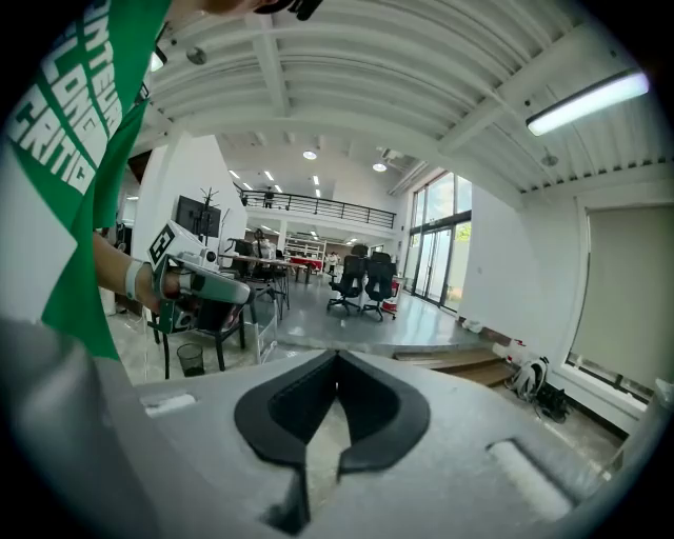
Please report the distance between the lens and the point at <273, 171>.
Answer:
From the viewpoint of this photo, the point at <273, 171> is 6.55 m away.
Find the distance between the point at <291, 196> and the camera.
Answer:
The point at <291, 196> lies at roughly 7.04 m from the camera.
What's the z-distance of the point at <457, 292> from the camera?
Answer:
The distance between the lens and the point at <457, 292> is 3.76 m.
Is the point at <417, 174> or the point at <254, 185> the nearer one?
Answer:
Of the point at <417, 174> and the point at <254, 185>, the camera is closer to the point at <417, 174>.
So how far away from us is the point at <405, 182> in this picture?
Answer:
The distance from the camera to the point at <405, 182> comes out to 6.20 m.
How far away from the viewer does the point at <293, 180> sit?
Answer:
The point at <293, 180> has a depth from the camera of 6.91 m.
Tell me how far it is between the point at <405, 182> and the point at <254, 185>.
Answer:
Straight-line distance, the point at <405, 182> to the point at <254, 185>: 7.43 m.
